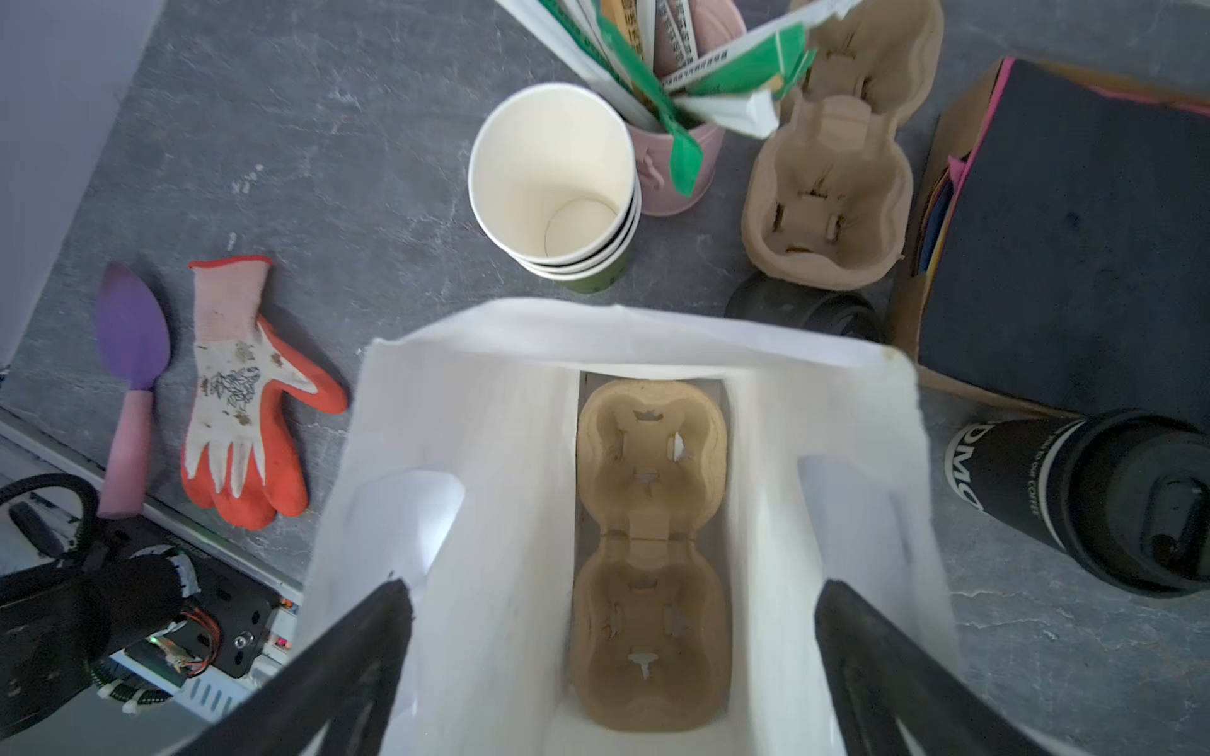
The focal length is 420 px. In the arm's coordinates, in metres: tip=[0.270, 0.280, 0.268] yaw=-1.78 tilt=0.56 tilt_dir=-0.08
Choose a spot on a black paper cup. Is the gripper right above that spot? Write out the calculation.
Black paper cup: pixel (1098, 484)
Going straight down, the gripper lands at: (634, 464)
Offset right in the picture ≈ 0.237 m
Offset up in the picture ≈ 0.009 m, after correcting for the viewing angle (in raw pixels, the point is below the landing spot)
Picture right, in the arm's axes = (cos(yaw), sin(yaw)) = (cos(-1.78), sin(-1.78)) = (-0.208, -0.978)
Picture up, in the arm's axes = (-sin(yaw), cos(yaw)) = (0.978, -0.208)
Move = offset right * picture right + offset up * picture up = 0.237 * (-0.208, -0.978) + 0.009 * (0.978, -0.208) = (-0.040, -0.234) m
New position = tip + move = (0.270, 0.280) + (-0.040, -0.234) = (0.230, 0.046) m
Length of the move = sqrt((-0.040)^2 + (-0.234)^2) = 0.237 m
Lined up (within 0.02 m)? 0.237 >= 0.02, so no
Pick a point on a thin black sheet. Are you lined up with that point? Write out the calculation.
Thin black sheet: pixel (1069, 303)
Going straight down, the gripper lands at: (634, 464)
Offset right in the picture ≈ 0.286 m
Offset up in the picture ≈ 0.110 m
Picture right, in the arm's axes = (cos(yaw), sin(yaw)) = (cos(-1.78), sin(-1.78)) = (-0.208, -0.978)
Picture up, in the arm's axes = (-sin(yaw), cos(yaw)) = (0.978, -0.208)
Move = offset right * picture right + offset up * picture up = 0.286 * (-0.208, -0.978) + 0.110 * (0.978, -0.208) = (0.048, -0.303) m
New position = tip + move = (0.270, 0.280) + (0.048, -0.303) = (0.318, -0.023) m
Length of the move = sqrt(0.048^2 + (-0.303)^2) = 0.307 m
Lined up (within 0.02 m)? 0.307 >= 0.02, so no
